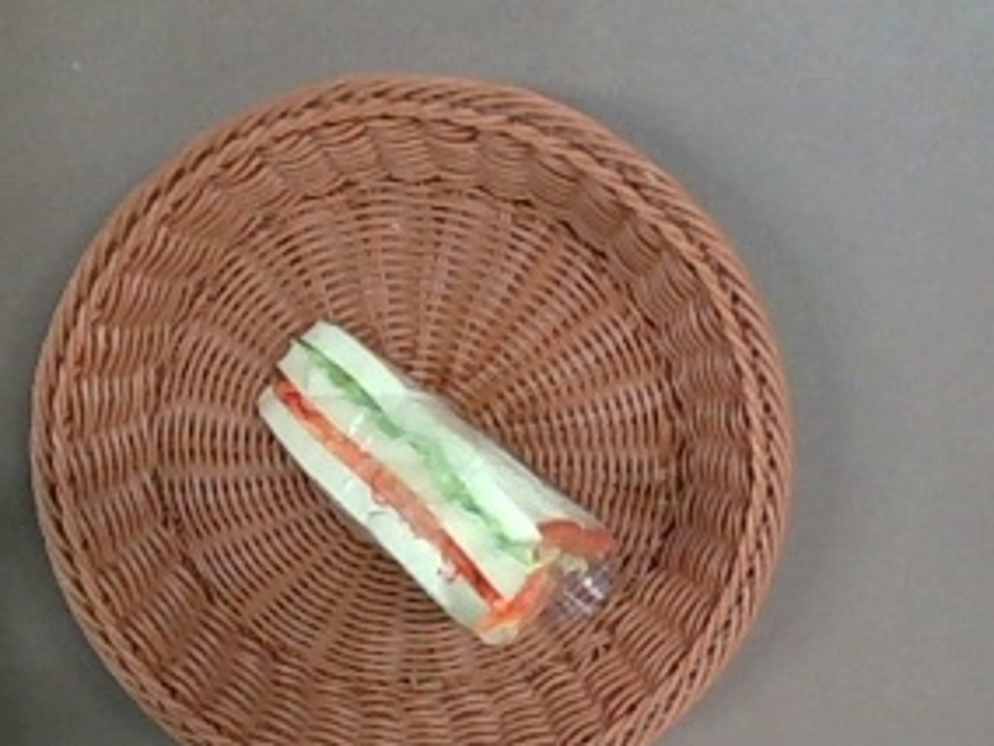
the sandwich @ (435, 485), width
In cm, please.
about 5.4 cm

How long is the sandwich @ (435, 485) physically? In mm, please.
about 164 mm

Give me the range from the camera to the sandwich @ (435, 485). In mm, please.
about 479 mm

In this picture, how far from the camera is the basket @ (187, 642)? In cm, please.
about 56.8 cm

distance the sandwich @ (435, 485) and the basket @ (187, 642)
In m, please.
about 0.152 m

